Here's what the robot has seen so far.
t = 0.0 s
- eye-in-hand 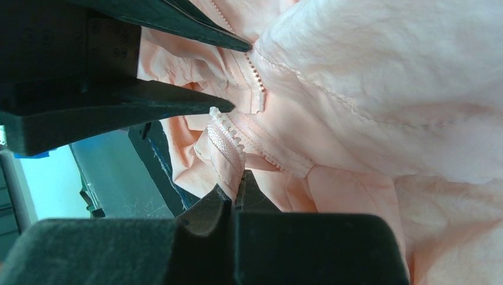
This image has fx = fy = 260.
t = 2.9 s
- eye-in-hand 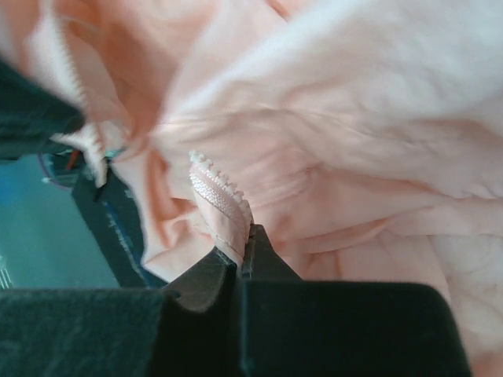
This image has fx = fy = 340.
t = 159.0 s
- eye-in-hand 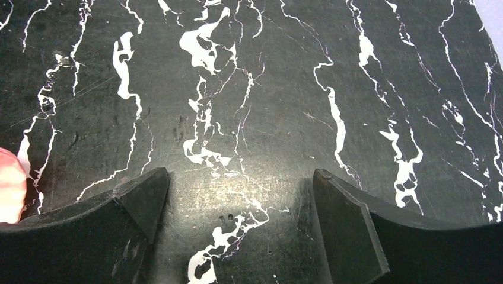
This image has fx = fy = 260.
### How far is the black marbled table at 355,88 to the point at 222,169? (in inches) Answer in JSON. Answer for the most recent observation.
{"value_in": 4.4}

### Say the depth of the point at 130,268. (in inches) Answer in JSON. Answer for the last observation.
{"value_in": 3.9}

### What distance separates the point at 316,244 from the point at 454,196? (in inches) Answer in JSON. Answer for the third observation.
{"value_in": 4.0}

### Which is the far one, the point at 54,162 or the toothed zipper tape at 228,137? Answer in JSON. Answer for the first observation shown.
{"value": "point at 54,162"}

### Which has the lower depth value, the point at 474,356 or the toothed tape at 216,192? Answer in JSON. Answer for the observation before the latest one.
{"value": "toothed tape at 216,192"}

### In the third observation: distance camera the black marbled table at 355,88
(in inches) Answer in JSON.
{"value_in": 7.3}

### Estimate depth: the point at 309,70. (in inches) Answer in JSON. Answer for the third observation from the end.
{"value_in": 4.5}

